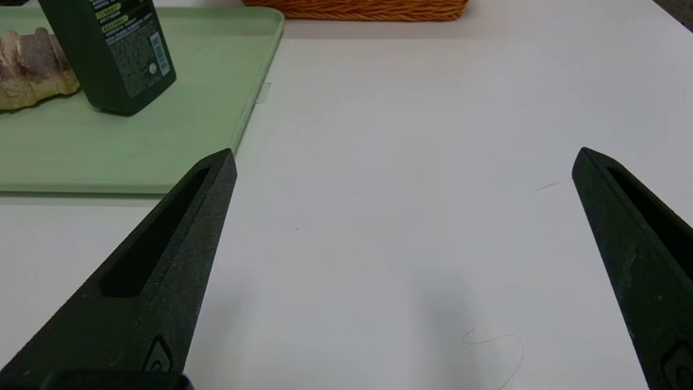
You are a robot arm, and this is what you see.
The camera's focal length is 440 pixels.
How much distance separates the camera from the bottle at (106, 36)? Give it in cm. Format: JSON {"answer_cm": 29.0}
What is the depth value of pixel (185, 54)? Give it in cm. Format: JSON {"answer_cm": 39.7}
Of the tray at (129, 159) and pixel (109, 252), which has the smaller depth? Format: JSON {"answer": "pixel (109, 252)"}
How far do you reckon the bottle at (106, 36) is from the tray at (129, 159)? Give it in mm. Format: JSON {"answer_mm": 81}
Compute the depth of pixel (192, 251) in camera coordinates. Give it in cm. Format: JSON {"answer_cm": 9.1}
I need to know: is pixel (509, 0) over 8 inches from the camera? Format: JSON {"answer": true}
